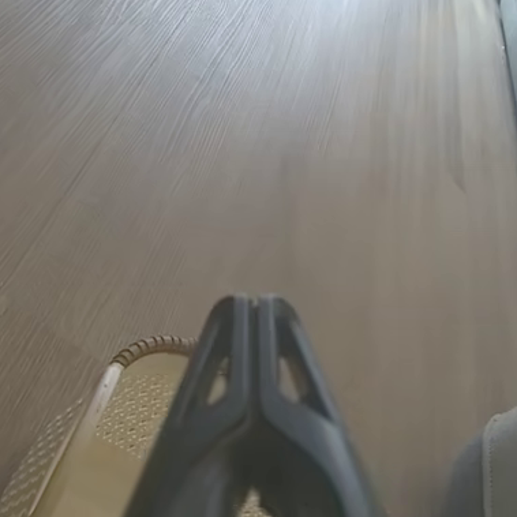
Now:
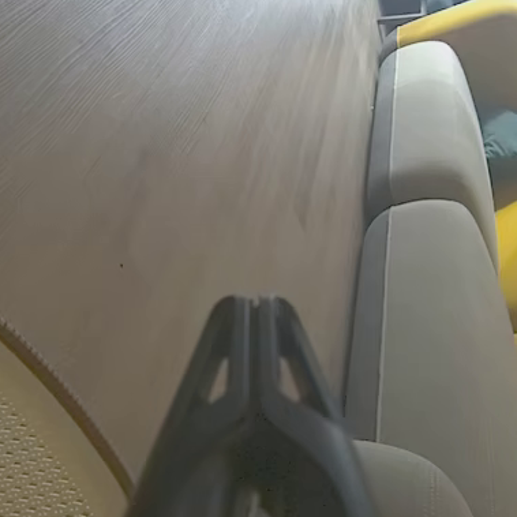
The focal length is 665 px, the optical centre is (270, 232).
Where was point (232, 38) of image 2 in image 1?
[338, 27]
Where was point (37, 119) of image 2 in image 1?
[179, 159]
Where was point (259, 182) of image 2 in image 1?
[406, 156]
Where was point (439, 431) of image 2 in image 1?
out of view
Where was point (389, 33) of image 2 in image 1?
out of view
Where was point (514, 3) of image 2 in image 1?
out of view
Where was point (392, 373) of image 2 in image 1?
out of view
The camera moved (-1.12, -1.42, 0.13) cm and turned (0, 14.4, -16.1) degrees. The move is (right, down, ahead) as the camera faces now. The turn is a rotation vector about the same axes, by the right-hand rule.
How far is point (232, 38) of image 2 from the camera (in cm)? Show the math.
In image 1: (338, 27)
Lens distortion: small
Without the rotation = (338, 27) rotated by (0, -14.4, 16.1) degrees = (226, 31)
Shift in y = 31 - 38 = -7 px, too small to triangulate
Depth by eye ≈ 136.9 cm
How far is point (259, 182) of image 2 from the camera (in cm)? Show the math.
In image 1: (406, 156)
Lens distortion: small
Without the rotation = (406, 156) rotated by (0, -14.4, 16.1) degrees = (254, 174)
Shift in y = 174 - 182 = -8 px, too small to triangulate
Depth by eye ≈ 133.6 cm
